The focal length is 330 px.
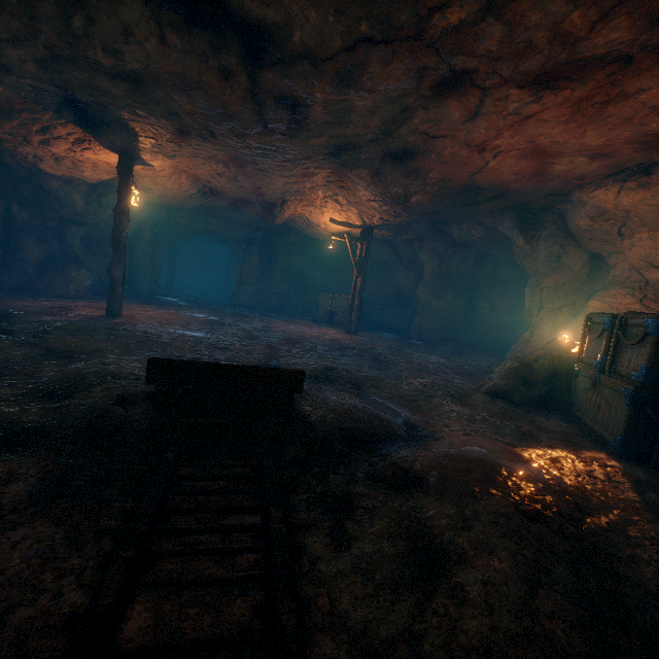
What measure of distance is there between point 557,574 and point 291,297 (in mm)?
20769

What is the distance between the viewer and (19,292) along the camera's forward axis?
12.1m

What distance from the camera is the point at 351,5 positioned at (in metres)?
3.89

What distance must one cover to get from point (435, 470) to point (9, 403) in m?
4.00

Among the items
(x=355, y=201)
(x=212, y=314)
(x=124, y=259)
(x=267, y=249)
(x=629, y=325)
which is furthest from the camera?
(x=267, y=249)

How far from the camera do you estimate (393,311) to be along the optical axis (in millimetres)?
19703

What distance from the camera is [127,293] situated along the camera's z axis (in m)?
17.0

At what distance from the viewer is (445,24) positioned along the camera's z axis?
3.94 metres

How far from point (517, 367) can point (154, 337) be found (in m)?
7.57

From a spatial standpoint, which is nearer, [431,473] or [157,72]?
[431,473]

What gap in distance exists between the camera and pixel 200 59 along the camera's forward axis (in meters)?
4.96

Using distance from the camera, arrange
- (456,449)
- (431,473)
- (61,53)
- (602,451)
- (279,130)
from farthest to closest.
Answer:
(279,130)
(61,53)
(602,451)
(456,449)
(431,473)

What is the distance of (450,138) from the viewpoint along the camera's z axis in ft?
21.5

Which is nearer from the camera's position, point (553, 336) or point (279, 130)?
point (279, 130)

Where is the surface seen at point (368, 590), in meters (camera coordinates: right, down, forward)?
(0.19, 1.31, 1.66)

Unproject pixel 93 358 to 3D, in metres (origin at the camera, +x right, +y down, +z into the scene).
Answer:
(-3.53, 0.44, 4.93)

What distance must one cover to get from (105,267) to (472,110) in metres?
17.5

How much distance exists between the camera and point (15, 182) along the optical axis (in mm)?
12391

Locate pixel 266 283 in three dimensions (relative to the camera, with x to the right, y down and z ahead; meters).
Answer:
(-4.17, -3.02, 21.70)

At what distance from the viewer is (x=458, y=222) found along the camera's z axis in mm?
13305

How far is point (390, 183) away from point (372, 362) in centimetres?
476

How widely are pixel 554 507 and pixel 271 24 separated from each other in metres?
6.24

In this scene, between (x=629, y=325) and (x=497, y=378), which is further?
(x=497, y=378)
